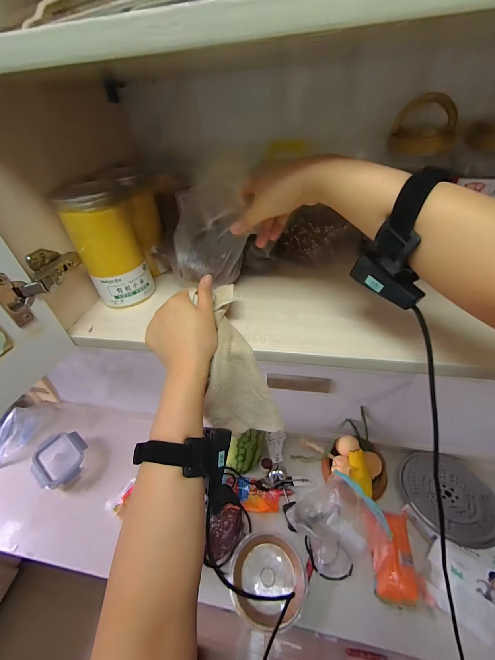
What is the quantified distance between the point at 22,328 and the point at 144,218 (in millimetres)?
231

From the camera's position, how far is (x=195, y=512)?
0.251 m

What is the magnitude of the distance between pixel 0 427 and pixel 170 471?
1.031m

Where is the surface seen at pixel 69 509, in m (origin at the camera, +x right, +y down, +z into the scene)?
(-0.561, 0.567, 0.866)

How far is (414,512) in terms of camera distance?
0.768m

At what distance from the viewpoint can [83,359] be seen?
1.161 meters

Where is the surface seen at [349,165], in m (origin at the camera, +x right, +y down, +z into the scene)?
(0.088, -0.142, 0.237)

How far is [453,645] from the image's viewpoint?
0.582 m

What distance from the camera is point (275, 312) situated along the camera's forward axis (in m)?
0.384

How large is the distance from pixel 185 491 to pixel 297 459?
0.823m

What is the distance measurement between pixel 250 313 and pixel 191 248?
122mm

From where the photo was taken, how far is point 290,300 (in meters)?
0.402

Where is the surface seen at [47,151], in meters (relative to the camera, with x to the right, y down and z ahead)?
(-0.243, -0.218, 0.334)

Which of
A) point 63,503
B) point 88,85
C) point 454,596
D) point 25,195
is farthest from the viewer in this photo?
point 63,503

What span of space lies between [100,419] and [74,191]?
98.9 centimetres

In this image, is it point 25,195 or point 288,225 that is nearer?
point 25,195

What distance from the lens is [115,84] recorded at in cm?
42.5

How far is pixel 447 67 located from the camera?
406 mm

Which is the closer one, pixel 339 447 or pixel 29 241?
pixel 29 241

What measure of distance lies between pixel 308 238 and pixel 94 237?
0.310 m

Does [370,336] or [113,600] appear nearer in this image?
[113,600]

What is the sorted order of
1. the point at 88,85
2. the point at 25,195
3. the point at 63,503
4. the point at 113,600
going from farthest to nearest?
1. the point at 63,503
2. the point at 88,85
3. the point at 25,195
4. the point at 113,600

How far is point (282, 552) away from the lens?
2.440 ft
